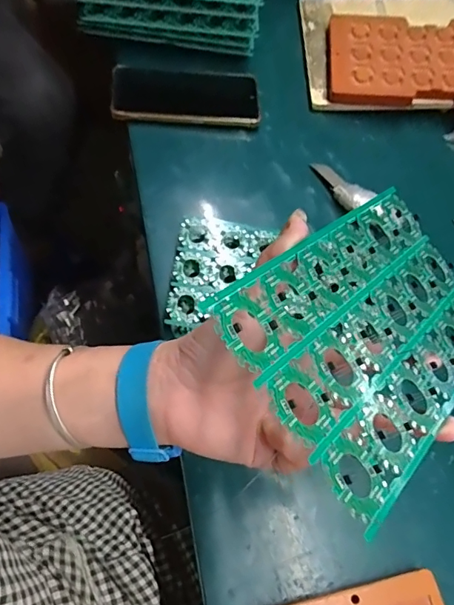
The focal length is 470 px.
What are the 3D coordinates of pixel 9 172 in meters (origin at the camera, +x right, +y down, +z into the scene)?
(-0.428, -0.246, 0.931)

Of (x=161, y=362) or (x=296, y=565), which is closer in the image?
(x=161, y=362)

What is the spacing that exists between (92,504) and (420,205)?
0.481m

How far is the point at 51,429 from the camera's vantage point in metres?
0.284

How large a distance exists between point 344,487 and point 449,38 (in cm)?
65.4

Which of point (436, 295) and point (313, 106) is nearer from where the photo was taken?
point (436, 295)

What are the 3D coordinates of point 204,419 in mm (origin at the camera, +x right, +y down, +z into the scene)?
(-13, 67, 256)

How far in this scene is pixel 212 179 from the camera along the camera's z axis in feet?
1.767

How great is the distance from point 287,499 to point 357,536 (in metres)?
0.062

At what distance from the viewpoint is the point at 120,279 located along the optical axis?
713mm

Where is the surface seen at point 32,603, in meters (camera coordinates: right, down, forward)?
(-0.118, 0.182, 0.247)

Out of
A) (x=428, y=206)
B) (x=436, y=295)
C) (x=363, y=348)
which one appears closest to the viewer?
(x=363, y=348)

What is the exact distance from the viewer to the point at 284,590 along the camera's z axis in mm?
330

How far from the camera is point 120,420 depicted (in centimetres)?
26.3

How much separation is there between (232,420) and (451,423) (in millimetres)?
115

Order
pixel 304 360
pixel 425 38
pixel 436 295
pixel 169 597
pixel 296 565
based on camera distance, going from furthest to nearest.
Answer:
pixel 425 38 → pixel 169 597 → pixel 296 565 → pixel 436 295 → pixel 304 360

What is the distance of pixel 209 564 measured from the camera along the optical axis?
333mm

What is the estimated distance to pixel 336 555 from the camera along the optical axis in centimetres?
34.9

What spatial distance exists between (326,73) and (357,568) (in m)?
0.561

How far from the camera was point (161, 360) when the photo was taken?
0.862 feet

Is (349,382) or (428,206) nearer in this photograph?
(349,382)

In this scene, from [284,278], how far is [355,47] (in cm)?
51.9

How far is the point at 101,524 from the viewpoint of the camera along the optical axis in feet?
1.383
